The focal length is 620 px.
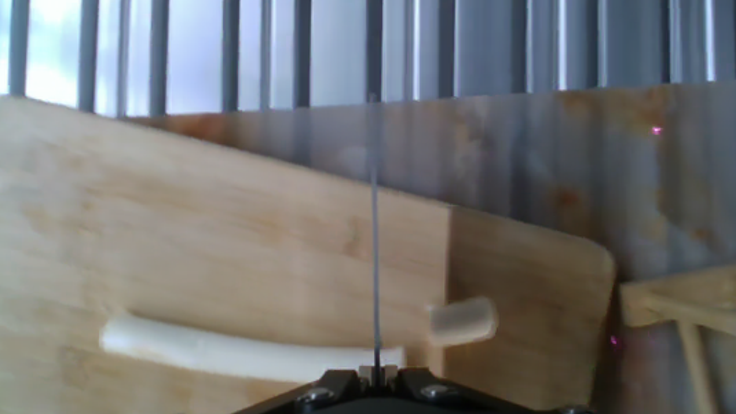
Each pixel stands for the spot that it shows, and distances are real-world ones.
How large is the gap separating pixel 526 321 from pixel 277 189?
5.63 inches

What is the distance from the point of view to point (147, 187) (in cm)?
32.5

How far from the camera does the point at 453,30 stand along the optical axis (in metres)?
0.34

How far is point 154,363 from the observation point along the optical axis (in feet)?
1.05

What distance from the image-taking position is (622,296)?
12.55 inches

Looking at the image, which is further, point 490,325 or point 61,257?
point 61,257

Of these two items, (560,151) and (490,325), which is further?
(560,151)

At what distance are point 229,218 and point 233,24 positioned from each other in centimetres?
11.0

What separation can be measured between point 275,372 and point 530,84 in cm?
20.1

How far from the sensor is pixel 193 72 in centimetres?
34.6

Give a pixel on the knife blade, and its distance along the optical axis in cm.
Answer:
[374,240], 31.5 cm

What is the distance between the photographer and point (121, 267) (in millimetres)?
324

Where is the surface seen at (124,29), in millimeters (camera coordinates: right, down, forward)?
(-134, -98, 350)

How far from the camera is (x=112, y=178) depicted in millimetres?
326

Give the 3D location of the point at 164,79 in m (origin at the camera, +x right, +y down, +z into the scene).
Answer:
(-0.112, -0.070, 0.347)

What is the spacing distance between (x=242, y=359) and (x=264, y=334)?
0.02 meters

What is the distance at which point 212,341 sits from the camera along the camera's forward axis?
31.1 cm

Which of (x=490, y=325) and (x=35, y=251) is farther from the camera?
(x=35, y=251)
